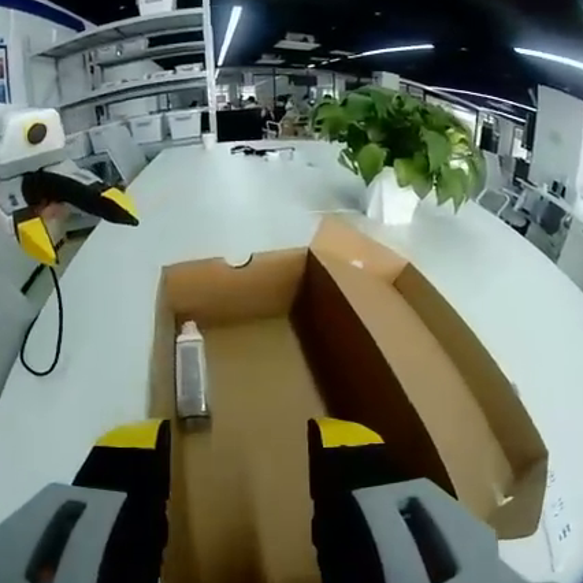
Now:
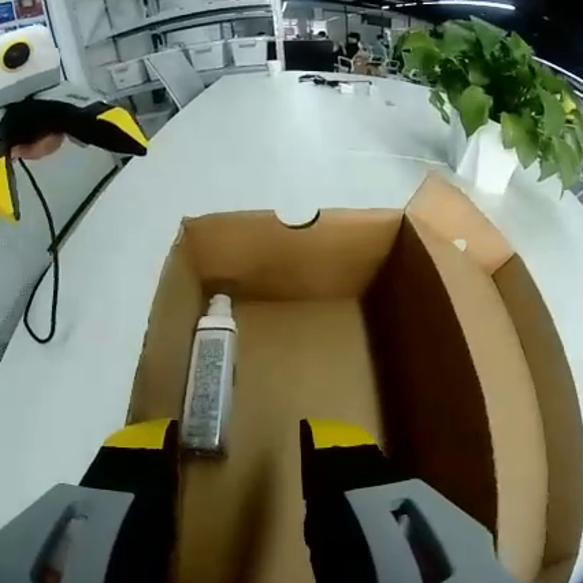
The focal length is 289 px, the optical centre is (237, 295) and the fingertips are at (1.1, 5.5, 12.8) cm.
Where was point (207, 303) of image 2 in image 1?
[180, 328]
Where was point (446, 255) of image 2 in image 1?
[346, 274]
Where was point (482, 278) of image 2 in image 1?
[383, 286]
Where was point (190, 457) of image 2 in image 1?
[185, 427]
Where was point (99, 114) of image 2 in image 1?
[102, 192]
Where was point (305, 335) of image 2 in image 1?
[253, 343]
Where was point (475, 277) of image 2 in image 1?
[376, 285]
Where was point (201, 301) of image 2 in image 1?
[176, 327]
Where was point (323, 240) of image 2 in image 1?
[257, 274]
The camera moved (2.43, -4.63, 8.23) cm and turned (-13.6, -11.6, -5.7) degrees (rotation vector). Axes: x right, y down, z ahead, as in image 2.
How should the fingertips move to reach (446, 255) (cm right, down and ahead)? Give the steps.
Same point in image 1: (346, 274)
Lens distortion: too large to triangulate
Depth by eye ≈ 15.4 cm
Right of the camera ≈ 13.9 cm
Down from the camera ≈ -2.7 cm
Offset = (right, down, depth) - fingertips = (13.9, -2.7, 15.4) - (1.1, 5.5, 12.8) = (12.8, -8.2, 2.6) cm
Between the fingers? no
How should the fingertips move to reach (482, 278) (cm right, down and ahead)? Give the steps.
Same point in image 1: (383, 286)
Lens distortion: too large to triangulate
Depth by eye ≈ 18.0 cm
Right of the camera ≈ 20.8 cm
Down from the camera ≈ -1.4 cm
Offset = (right, down, depth) - fingertips = (20.8, -1.4, 18.0) - (1.1, 5.5, 12.8) = (19.7, -6.9, 5.2) cm
Between the fingers? no
